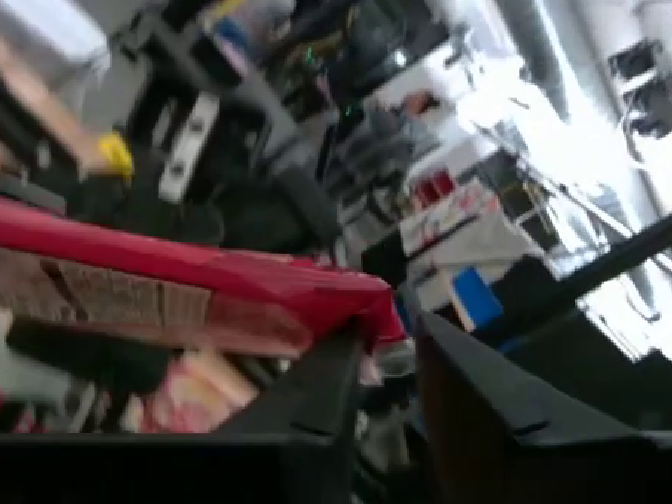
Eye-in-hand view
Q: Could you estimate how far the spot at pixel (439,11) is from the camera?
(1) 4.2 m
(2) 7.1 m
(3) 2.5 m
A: 1
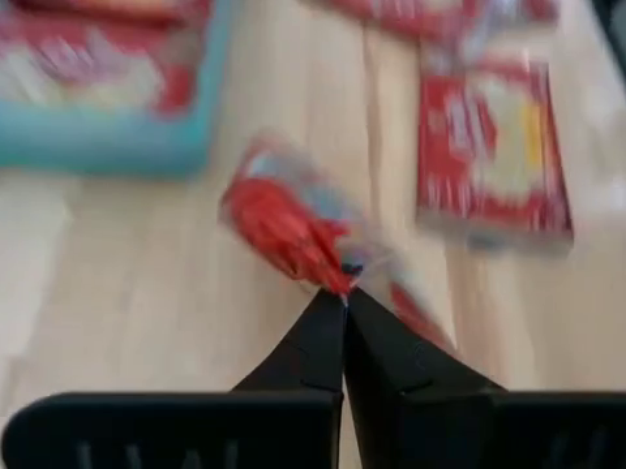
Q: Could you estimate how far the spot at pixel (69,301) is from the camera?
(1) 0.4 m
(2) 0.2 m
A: 2
